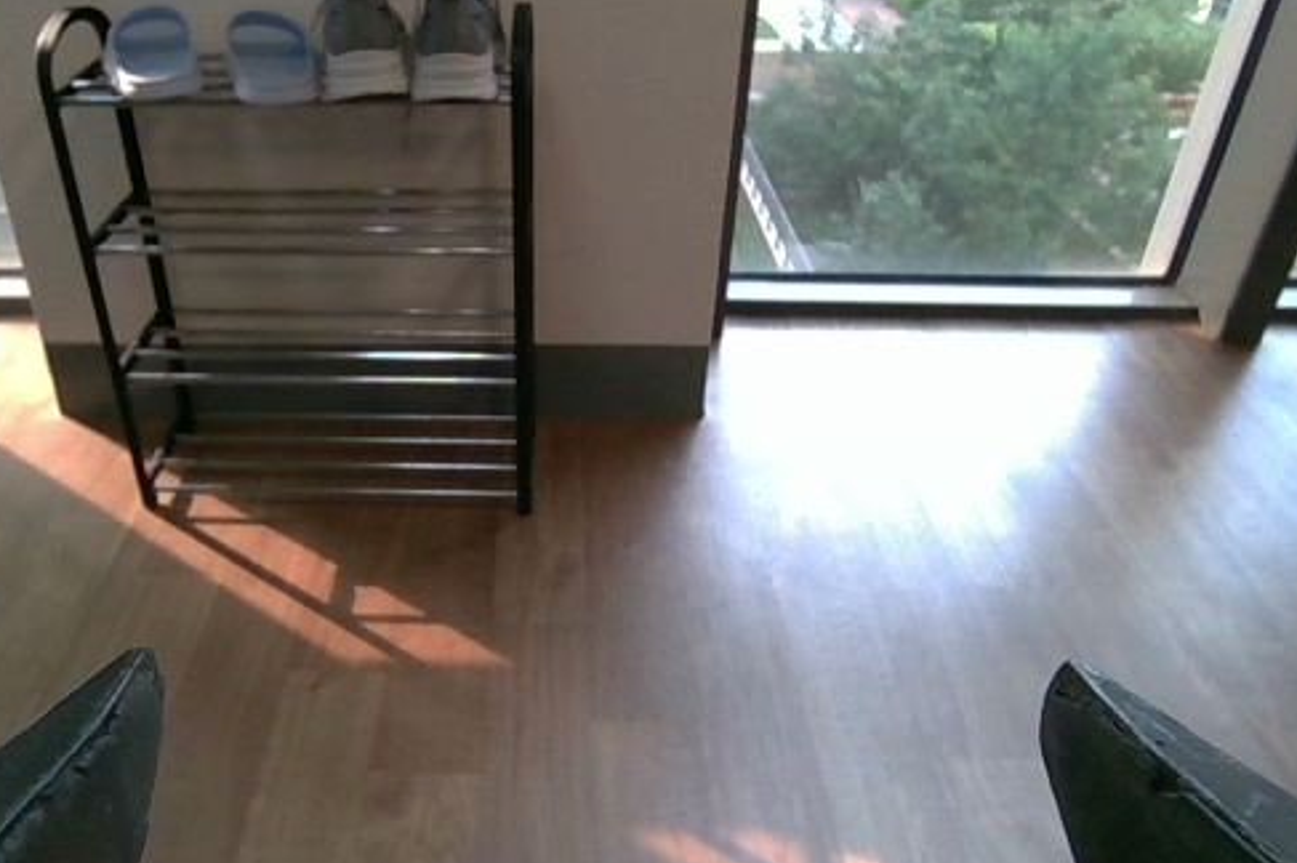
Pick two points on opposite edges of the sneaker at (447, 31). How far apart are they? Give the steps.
Real span ≈ 8.7 cm
Edges: (416, 31), (502, 31)
Span in the image = 502 − 416 = 86 px
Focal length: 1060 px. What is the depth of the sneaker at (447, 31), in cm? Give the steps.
Depth = focal length × real span / span in the image = 1060 × 8.7 / 86 = 107.2 cm
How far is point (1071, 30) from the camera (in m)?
1.514
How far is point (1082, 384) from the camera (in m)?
1.548
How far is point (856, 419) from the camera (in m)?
1.462
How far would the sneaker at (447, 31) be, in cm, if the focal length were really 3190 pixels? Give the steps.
Depth = focal length × real span / span in the image = 3190 × 8.7 / 86 = 322.7 cm
